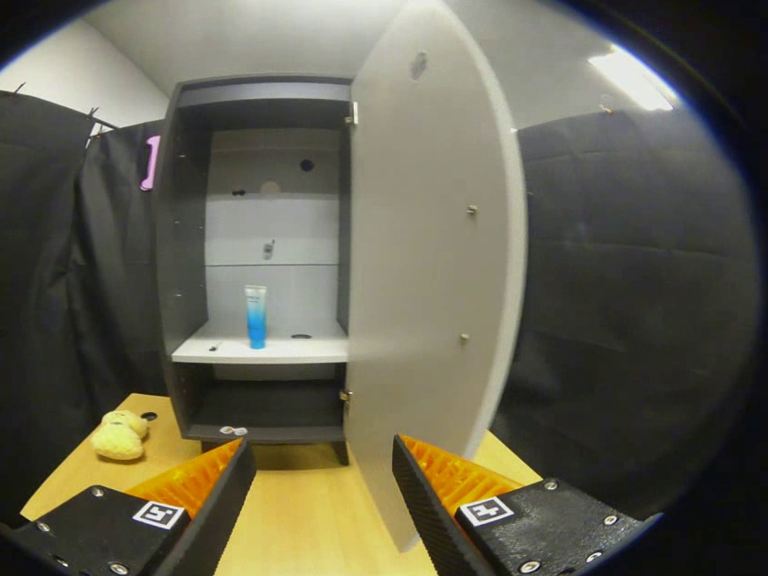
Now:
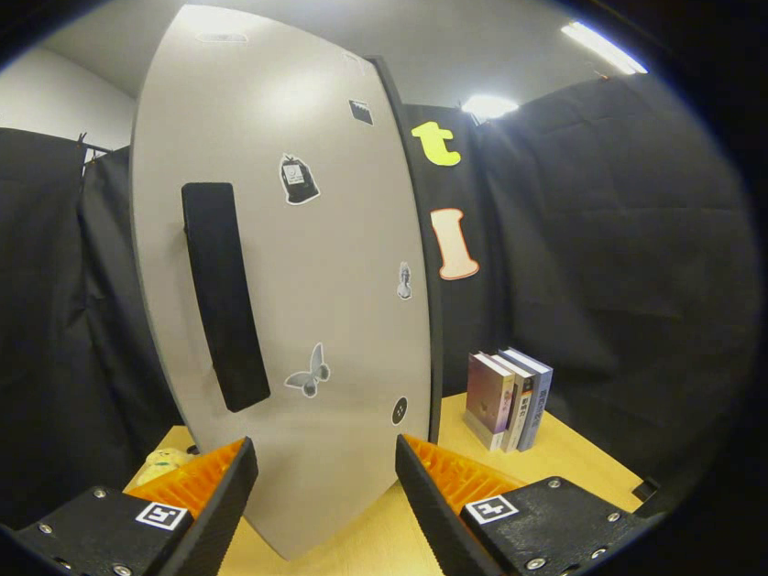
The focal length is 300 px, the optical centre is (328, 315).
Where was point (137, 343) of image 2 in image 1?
[115, 319]
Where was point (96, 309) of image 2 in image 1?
[77, 274]
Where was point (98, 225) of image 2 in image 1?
[94, 191]
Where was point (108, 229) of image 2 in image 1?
[104, 196]
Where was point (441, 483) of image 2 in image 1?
on the gripper
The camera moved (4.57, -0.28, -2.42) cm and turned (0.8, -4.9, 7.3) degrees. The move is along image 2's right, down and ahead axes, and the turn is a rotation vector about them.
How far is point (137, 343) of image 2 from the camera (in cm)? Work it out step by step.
Same point in image 1: (115, 319)
Lens distortion: too large to triangulate
Depth by eye ≈ 97.9 cm
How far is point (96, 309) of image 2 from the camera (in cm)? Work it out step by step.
Same point in image 1: (77, 274)
Lens distortion: too large to triangulate
Depth by eye ≈ 93.1 cm
